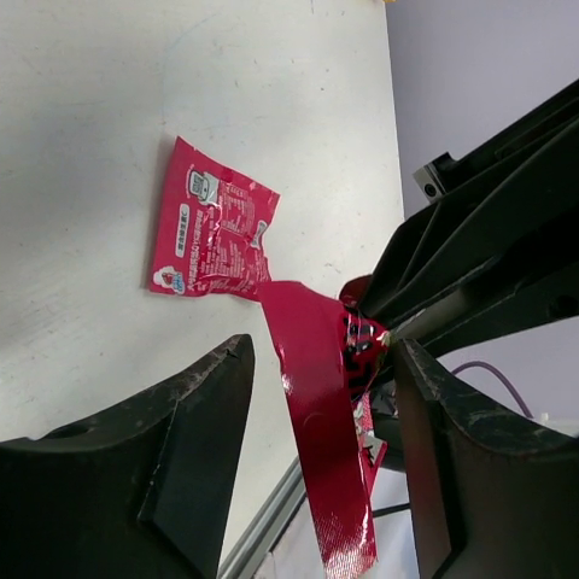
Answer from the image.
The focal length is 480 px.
left or right from the gripper to the red pouch at (216,210): Left.
forward reach from the jaw tips to the red pouch at (216,210): 15 cm.
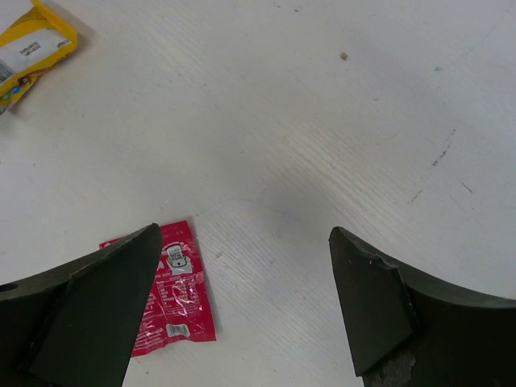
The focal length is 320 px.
left or right from the gripper to the yellow packet: Left.
forward reach from the jaw tips to the yellow packet: 19 cm.
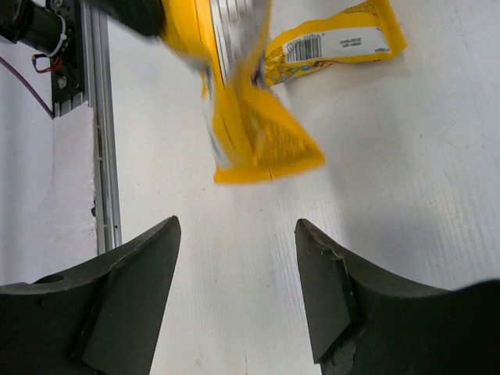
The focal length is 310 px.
left or right from the gripper to the yellow packet at (362,34): Right.
forward reach from the jaw tips to the yellow packet at (362,34): 16 cm.
